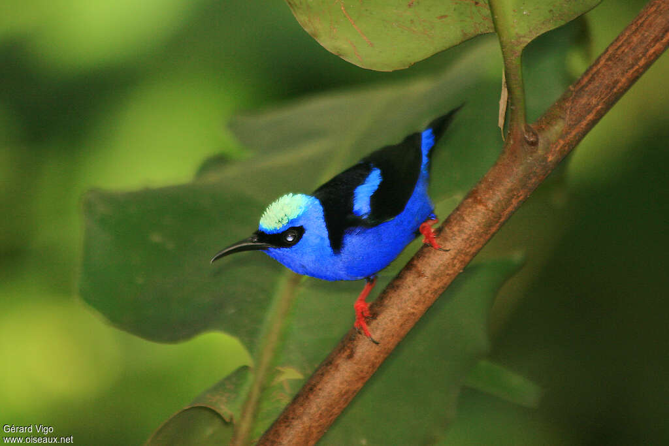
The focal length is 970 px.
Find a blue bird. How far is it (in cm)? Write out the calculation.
Position in the image: (354, 218)
Edge pixels: (212, 260), (460, 106)
Size in pixels = √((460 − 212)² + (260 − 106)²) = 292 px
Real size ≈ 11.5 cm
Distance = focal length × real size ÷ size in pixels = 970 × 11.5 ÷ 292 = 38.2 cm
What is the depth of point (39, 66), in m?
0.444
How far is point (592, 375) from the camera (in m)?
0.468
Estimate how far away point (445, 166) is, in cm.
41.0
